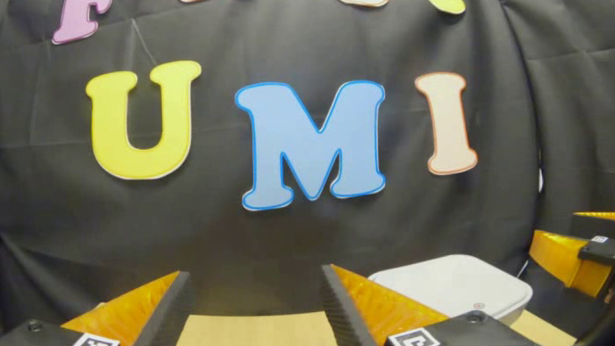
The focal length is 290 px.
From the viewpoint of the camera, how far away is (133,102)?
56.9cm

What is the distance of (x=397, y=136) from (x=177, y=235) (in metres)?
0.58

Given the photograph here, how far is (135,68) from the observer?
0.56 m

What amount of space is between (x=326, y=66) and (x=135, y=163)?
0.53 m

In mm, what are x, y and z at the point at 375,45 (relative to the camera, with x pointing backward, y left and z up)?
(-619, -180, 343)

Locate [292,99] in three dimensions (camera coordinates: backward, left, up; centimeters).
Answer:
(-63.0, 3.1, 18.9)

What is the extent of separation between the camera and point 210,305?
66.1cm

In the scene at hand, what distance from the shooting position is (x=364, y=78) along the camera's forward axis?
641mm

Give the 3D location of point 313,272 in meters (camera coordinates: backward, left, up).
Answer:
(-0.707, -0.024, -0.295)

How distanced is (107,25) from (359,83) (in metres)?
0.69

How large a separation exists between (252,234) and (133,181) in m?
0.32

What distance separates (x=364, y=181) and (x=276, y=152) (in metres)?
0.22

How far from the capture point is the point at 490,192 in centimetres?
61.9

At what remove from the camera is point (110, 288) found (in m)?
0.59

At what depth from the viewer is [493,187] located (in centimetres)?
61.3

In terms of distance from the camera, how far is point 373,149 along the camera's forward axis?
0.65 metres

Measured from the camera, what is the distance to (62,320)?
544 mm

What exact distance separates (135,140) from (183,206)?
0.699ft
